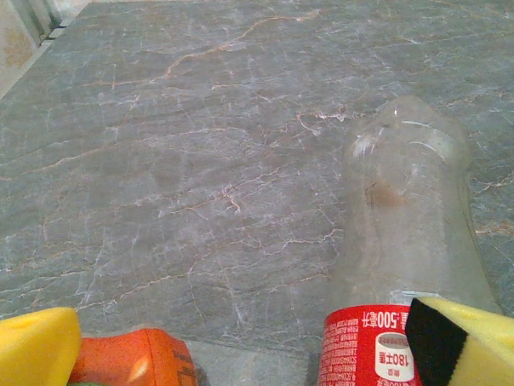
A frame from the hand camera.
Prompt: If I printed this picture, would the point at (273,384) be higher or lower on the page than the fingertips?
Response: Lower

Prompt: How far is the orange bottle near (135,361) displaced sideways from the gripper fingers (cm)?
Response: Left: 3.4cm

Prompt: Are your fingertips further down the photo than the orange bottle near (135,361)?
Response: No

